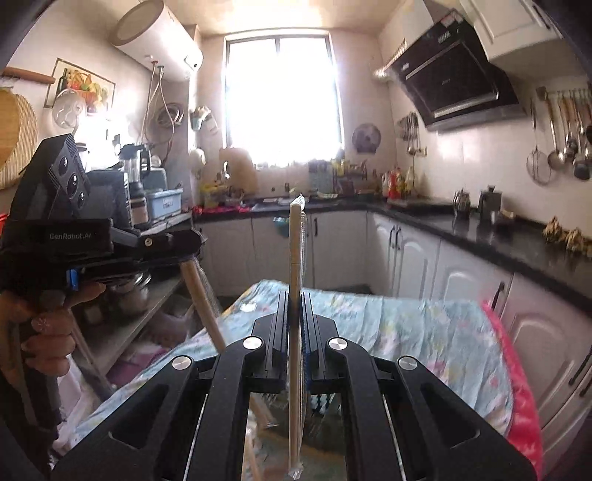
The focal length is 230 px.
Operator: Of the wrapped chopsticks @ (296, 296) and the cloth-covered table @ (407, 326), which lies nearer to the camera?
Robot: The wrapped chopsticks is nearer.
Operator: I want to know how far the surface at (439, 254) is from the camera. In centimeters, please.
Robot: About 80.0 centimeters from the camera.
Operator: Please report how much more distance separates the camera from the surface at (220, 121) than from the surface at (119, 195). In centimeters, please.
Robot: The surface at (220, 121) sits 116.5 centimeters further back.
